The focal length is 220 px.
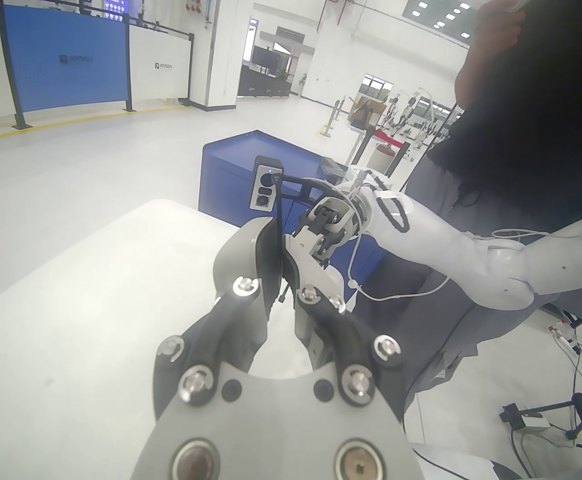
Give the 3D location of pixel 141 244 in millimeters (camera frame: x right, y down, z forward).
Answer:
(-324, 10, 491)

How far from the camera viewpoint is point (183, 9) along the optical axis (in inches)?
126.23

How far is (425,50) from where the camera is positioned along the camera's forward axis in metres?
4.73

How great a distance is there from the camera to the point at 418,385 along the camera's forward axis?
0.65 m

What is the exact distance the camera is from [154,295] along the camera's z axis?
16.17 inches

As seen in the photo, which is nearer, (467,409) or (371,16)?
(467,409)

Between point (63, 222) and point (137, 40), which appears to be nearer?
point (63, 222)

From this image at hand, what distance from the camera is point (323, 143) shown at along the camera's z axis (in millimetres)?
4166

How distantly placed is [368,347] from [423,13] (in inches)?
295.27

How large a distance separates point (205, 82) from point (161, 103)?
0.86m

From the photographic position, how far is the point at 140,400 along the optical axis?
0.29 m

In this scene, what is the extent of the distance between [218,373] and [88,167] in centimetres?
246.7

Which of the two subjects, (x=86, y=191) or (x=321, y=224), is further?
(x=86, y=191)

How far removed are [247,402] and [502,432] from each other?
1820 millimetres

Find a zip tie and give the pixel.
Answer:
(279,221)

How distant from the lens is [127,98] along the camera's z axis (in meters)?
2.92

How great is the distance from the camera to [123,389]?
11.45 inches

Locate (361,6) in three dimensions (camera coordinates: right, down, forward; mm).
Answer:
(1850, -5478, 4678)
